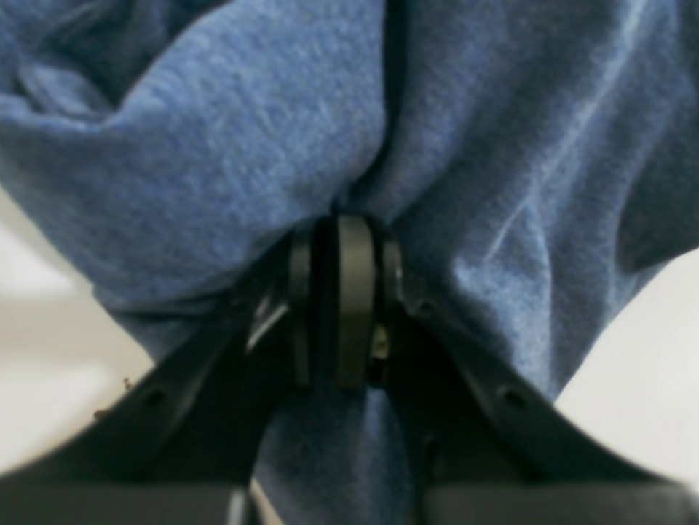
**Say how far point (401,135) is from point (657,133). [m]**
Approx. 0.082 metres.

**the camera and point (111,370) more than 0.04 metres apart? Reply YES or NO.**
YES.

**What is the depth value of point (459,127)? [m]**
Approx. 0.103 metres.

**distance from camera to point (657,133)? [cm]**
Approx. 12.2 centimetres.

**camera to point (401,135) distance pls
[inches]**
Approx. 4.1 inches.

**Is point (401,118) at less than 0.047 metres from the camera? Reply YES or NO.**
NO.

